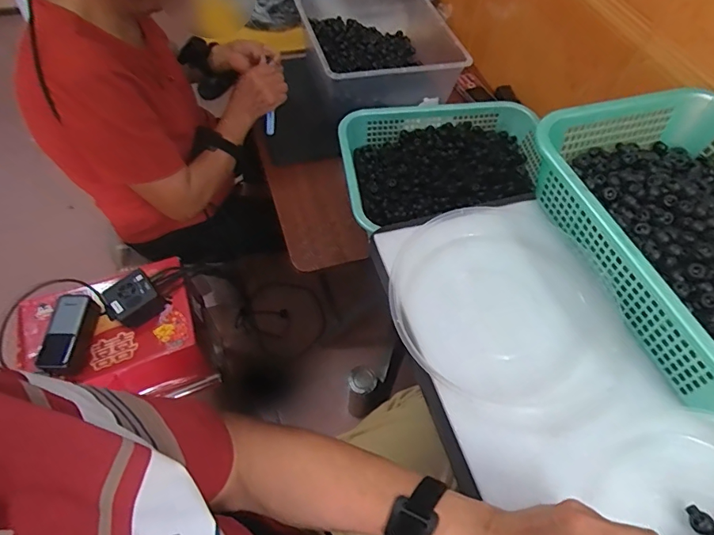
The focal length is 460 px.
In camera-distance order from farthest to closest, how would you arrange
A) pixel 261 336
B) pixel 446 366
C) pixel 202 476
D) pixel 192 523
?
pixel 261 336 > pixel 446 366 > pixel 202 476 > pixel 192 523

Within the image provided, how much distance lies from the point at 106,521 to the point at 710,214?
0.632m

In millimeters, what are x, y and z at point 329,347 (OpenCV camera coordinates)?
(-79, 232, 1329)

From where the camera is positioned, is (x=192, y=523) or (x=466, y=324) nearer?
(x=192, y=523)

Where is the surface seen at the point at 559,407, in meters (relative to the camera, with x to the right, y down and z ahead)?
(0.200, 0.139, 0.455)

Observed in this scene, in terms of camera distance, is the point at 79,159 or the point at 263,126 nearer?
the point at 79,159

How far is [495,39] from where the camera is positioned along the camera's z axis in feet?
3.925

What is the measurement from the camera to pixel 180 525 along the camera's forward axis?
0.259 m

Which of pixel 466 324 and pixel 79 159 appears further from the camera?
pixel 79 159

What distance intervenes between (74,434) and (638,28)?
889 mm

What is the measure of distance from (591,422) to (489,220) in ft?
0.801

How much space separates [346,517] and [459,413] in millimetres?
142

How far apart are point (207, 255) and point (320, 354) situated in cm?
47.4

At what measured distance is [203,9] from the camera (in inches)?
32.25

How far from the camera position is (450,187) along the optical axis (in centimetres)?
83.2

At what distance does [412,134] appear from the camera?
2.982 feet

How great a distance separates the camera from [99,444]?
242 mm

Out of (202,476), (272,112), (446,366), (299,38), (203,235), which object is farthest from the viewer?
(299,38)

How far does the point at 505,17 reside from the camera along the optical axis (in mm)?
1157

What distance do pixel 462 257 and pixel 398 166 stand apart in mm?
373

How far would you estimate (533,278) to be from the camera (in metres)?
0.528

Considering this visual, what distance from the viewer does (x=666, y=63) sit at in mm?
650

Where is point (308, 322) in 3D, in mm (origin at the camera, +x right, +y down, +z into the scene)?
(-142, 160, 1335)
